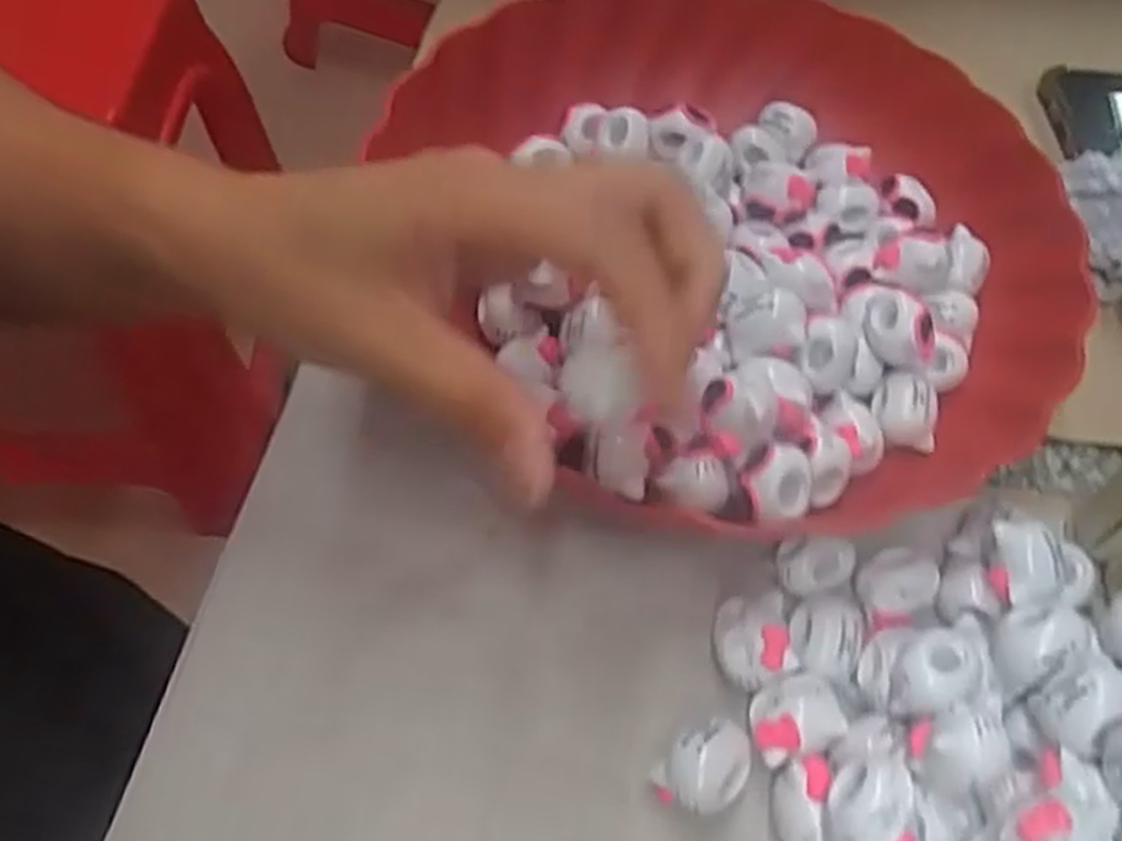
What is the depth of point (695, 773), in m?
0.251
